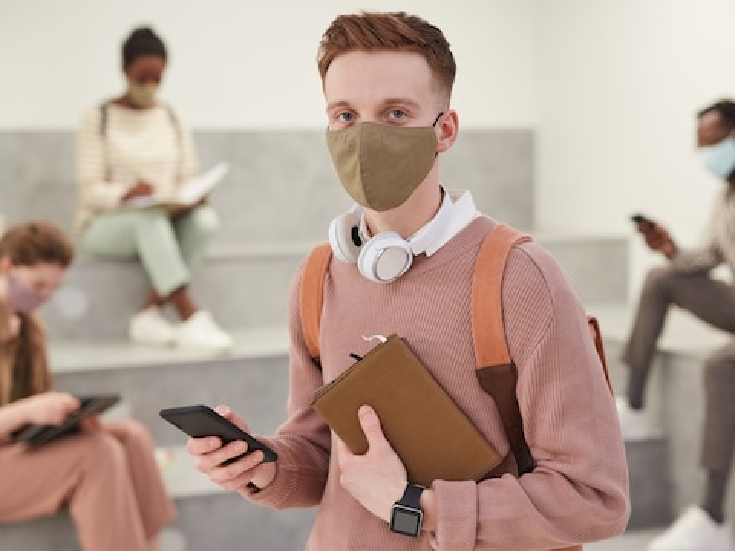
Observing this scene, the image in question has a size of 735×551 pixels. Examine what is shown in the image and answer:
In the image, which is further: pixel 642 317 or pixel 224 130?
pixel 224 130

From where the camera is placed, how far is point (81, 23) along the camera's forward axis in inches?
191

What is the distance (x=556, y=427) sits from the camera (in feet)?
3.94

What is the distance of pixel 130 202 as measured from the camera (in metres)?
4.21

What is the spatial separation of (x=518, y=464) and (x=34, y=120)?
13.0ft

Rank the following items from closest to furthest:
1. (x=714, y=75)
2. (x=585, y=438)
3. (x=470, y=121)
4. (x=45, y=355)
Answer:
(x=585, y=438) < (x=45, y=355) < (x=714, y=75) < (x=470, y=121)

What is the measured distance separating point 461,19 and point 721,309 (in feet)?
7.46

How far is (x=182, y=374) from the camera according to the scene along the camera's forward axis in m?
3.71

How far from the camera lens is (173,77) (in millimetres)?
5009

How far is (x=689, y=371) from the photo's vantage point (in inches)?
143

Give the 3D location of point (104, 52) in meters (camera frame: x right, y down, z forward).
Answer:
(-1.10, -0.93, 4.91)

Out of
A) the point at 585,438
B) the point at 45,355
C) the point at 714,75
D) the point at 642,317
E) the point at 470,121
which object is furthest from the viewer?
the point at 470,121

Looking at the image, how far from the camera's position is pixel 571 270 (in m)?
4.87

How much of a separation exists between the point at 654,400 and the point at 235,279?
1.61m

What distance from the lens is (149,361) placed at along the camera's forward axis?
3670mm

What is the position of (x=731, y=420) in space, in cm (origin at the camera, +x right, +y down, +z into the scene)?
(104, 41, 331)

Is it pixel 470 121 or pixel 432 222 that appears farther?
pixel 470 121

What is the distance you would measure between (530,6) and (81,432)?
3337 mm

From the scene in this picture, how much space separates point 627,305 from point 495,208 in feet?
2.94

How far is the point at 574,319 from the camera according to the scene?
1223mm

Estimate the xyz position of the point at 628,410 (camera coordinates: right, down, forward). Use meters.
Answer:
(0.84, 0.44, 3.74)

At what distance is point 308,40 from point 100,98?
0.92 metres
